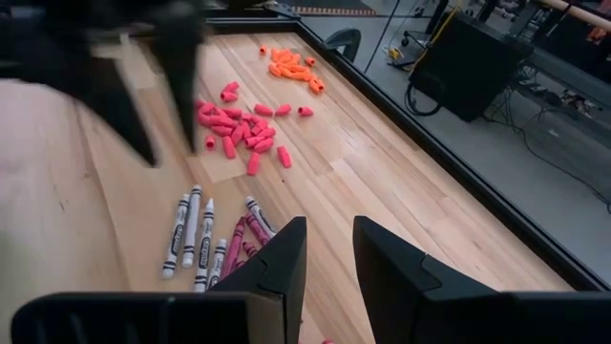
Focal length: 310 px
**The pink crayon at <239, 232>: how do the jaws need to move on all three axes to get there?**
Left 68 mm, then down 89 mm, then forward 143 mm.

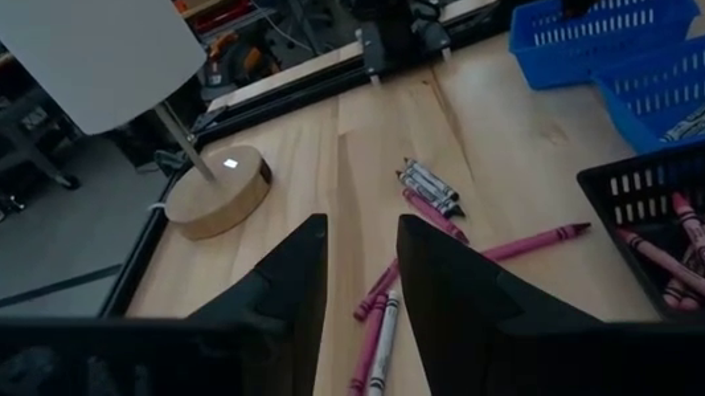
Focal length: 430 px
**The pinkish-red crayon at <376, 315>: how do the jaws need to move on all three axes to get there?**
Right 26 mm, then down 165 mm, then forward 168 mm.

